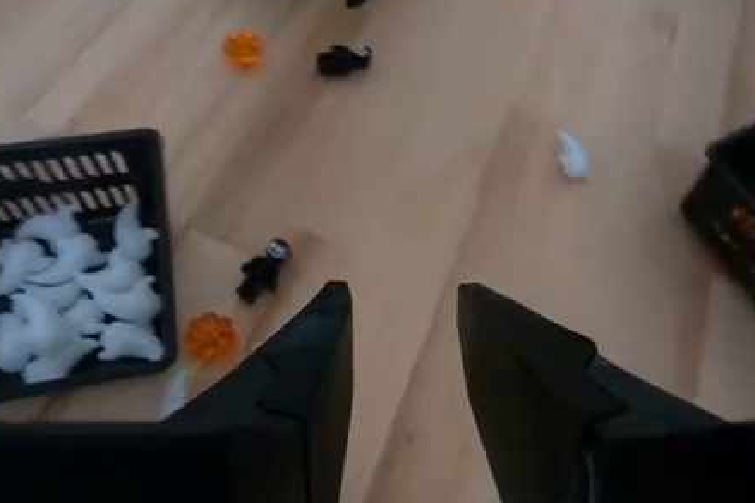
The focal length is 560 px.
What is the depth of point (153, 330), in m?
0.262
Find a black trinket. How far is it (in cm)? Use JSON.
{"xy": [266, 266], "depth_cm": 27.8}
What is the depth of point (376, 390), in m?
0.265
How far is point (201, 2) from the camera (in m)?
0.368
